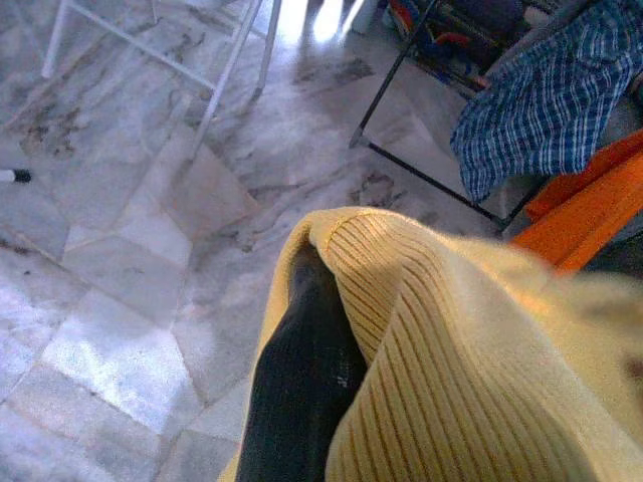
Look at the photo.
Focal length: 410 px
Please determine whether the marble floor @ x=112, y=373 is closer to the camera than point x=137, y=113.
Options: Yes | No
Yes

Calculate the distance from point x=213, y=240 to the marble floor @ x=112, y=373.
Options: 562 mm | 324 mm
324 mm

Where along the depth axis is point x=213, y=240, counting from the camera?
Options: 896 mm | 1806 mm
896 mm

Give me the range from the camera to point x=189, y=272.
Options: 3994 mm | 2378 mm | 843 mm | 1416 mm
843 mm

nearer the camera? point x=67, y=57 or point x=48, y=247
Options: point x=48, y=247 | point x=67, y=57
point x=48, y=247

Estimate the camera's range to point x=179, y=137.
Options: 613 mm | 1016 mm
1016 mm

